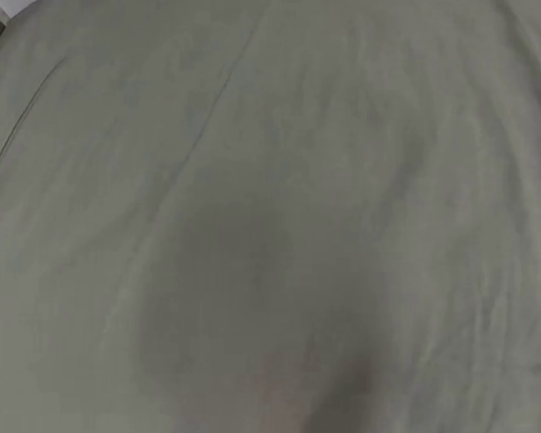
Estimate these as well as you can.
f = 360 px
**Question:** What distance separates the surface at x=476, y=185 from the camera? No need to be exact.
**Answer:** approx. 0.17 metres

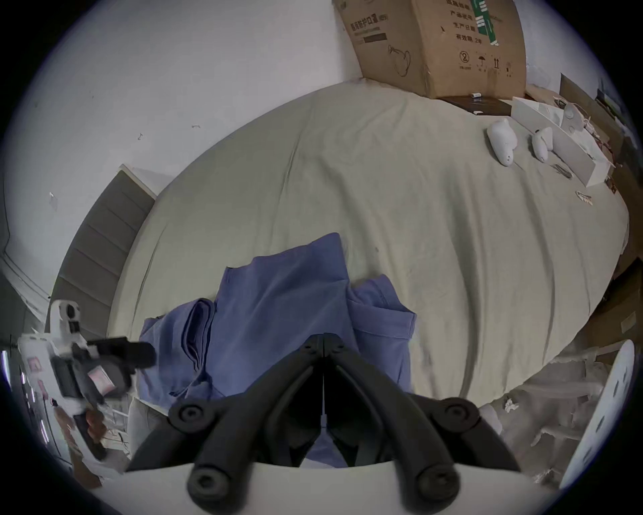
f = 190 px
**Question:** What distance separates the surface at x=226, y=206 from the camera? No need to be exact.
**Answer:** approx. 0.36 metres

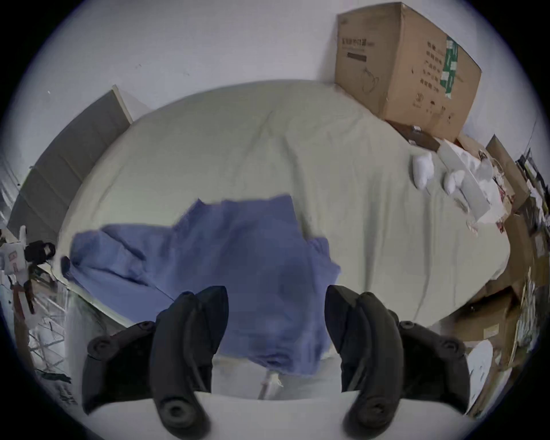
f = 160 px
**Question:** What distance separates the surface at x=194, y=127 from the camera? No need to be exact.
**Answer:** approx. 0.44 metres

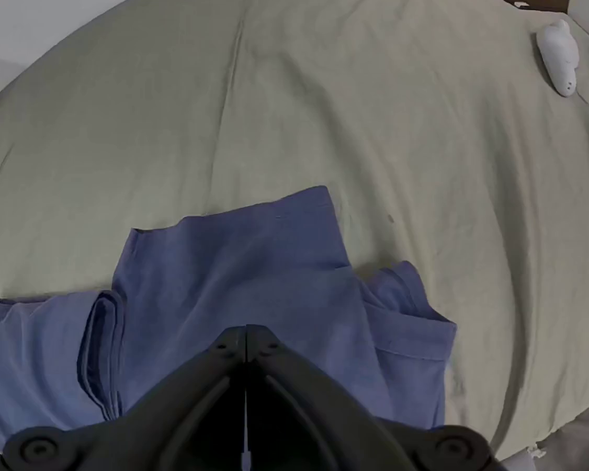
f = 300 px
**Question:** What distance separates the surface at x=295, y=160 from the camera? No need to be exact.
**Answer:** approx. 0.23 metres

